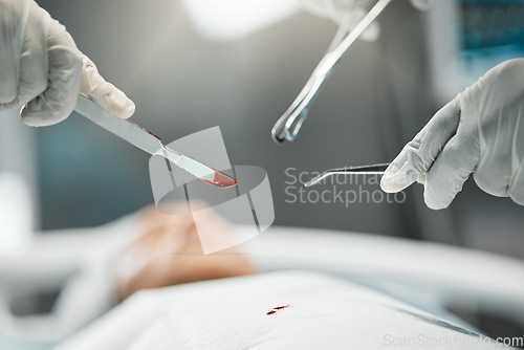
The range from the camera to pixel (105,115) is thirty-six centimetres.
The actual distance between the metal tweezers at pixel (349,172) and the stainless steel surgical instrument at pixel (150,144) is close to thirteen centimetres.
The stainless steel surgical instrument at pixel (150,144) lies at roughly thirty-seven centimetres from the camera.
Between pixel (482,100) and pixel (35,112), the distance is twenty-six centimetres.
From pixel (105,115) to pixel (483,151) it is twenty-two centimetres.
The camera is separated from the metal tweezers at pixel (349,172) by thirty-nine centimetres.
